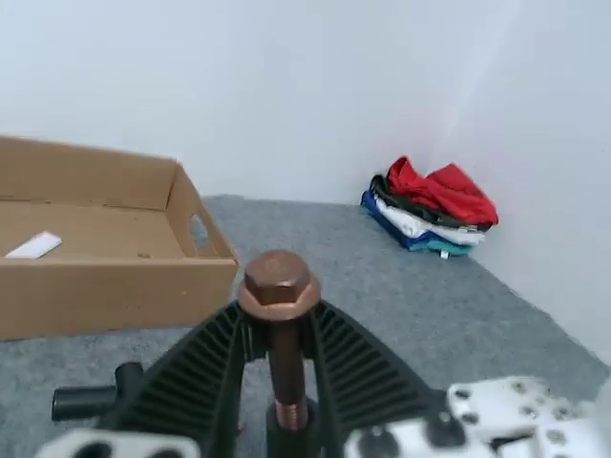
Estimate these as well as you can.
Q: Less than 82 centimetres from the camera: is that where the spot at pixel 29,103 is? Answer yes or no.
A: Yes
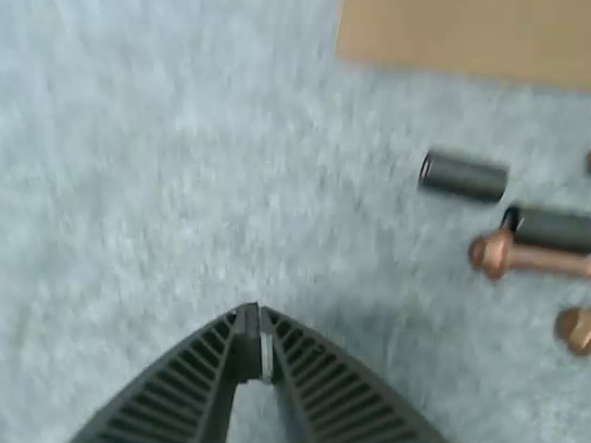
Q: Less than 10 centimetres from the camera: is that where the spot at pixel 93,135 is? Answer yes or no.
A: No
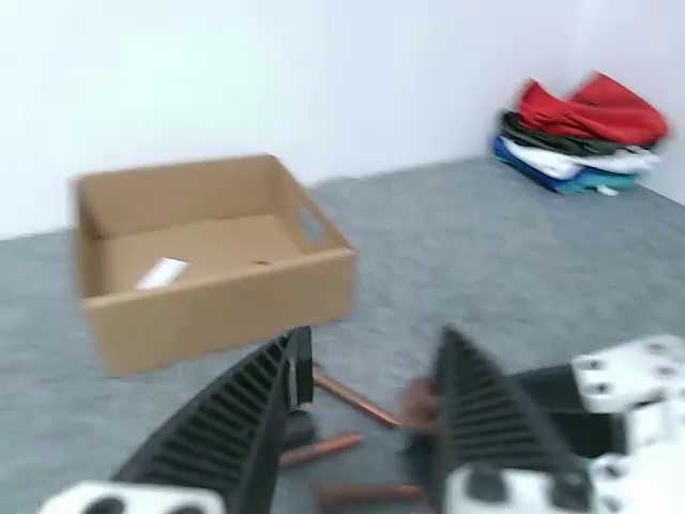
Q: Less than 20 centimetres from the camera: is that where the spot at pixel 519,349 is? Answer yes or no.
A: No
